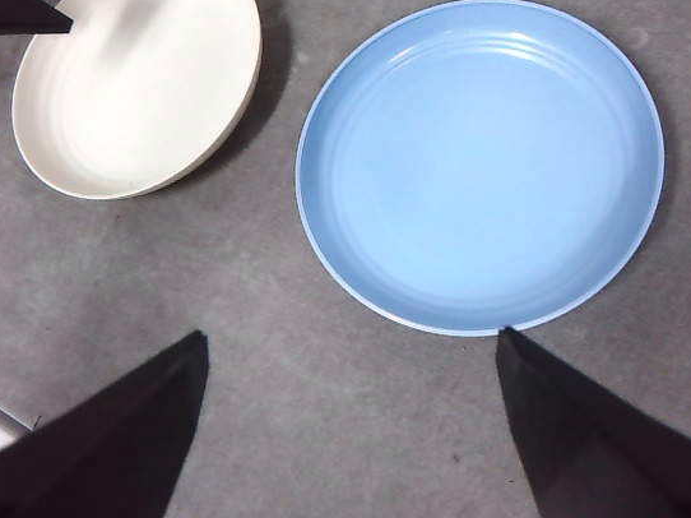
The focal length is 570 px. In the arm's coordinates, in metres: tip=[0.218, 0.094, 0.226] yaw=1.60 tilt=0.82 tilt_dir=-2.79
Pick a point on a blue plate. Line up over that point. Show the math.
Blue plate: at (478, 157)
Where the gripper would land: (476, 408)
Error right in the image ≈ 0.014 m
Error up in the image ≈ 0.139 m
Image right, in the arm's axes = (cos(yaw), sin(yaw)) = (cos(1.60), sin(1.60)) = (-0.029, 1.000)
Image up, in the arm's axes = (-sin(yaw), cos(yaw)) = (-1.000, -0.029)
Move = error right × image right + error up × image up = 0.014 × (-0.029, 1.000) + 0.139 × (-1.000, -0.029) = (-0.139, 0.010) m
New position = tip + move = (0.218, 0.094) + (-0.139, 0.010) = (0.079, 0.104) m
Length of the move = √((-0.139)² + 0.010²) = 0.139 m
Lined up before moving (within 0.02 m)? 0.139 ≥ 0.02, so no
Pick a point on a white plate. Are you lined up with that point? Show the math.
White plate: at (128, 100)
Where the gripper would land: (476, 408)
Error right in the image ≈ -0.234 m
Error up in the image ≈ 0.217 m
Image right, in the arm's axes = (cos(yaw), sin(yaw)) = (cos(1.60), sin(1.60)) = (-0.029, 1.000)
Image up, in the arm's axes = (-sin(yaw), cos(yaw)) = (-1.000, -0.029)
Move = error right × image right + error up × image up = -0.234 × (-0.029, 1.000) + 0.217 × (-1.000, -0.029) = (-0.210, -0.240) m
New position = tip + move = (0.218, 0.094) + (-0.210, -0.240) = (0.008, -0.146) m
Length of the move = √((-0.210)² + (-0.240)²) = 0.319 m
Lined up (within 0.02 m)? 0.319 ≥ 0.02, so no
